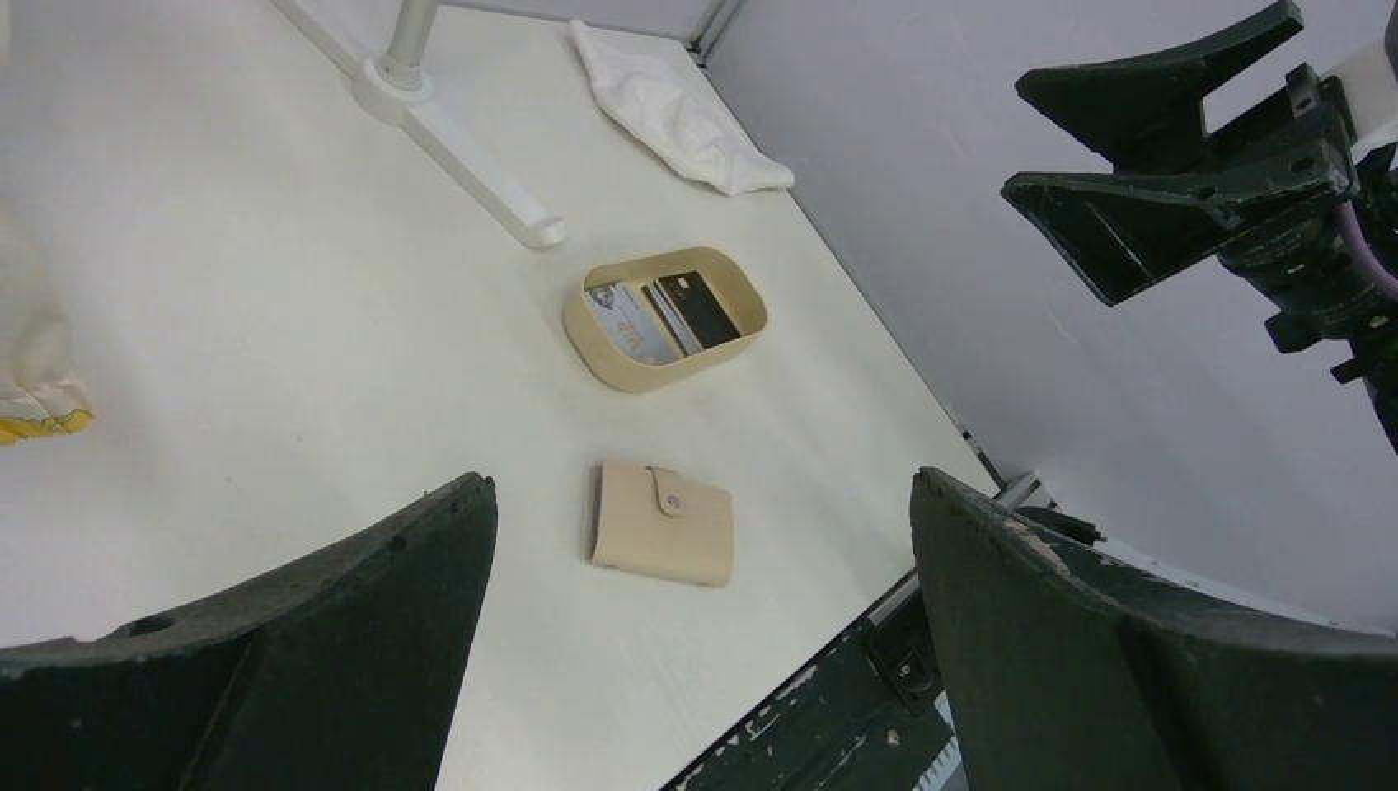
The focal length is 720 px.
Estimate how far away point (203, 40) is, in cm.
51.9
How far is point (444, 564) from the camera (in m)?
0.117
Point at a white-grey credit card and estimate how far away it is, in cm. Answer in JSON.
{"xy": [633, 330], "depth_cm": 58.3}
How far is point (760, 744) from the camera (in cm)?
47.0
